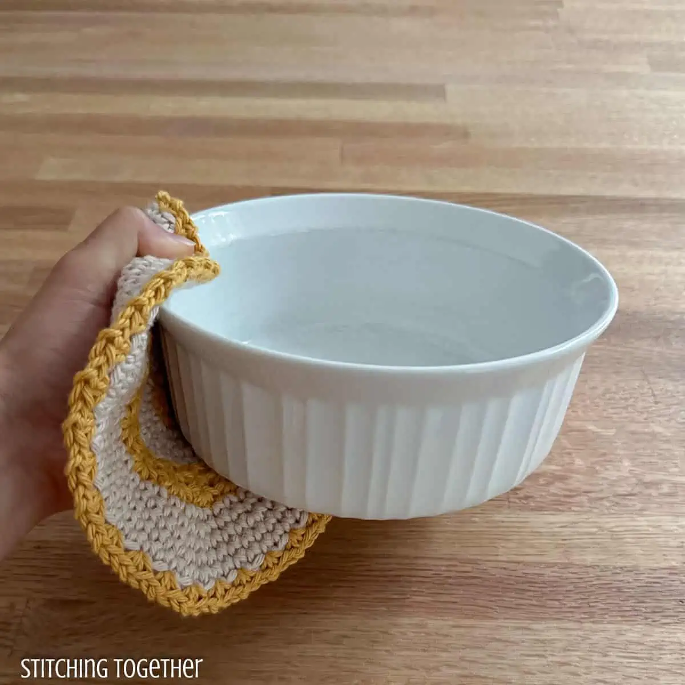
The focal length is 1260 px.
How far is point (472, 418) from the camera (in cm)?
53.6
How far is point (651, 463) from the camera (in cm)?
68.1
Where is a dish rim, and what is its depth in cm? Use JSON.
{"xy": [406, 370], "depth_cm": 51.0}
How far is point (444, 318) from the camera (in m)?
0.691
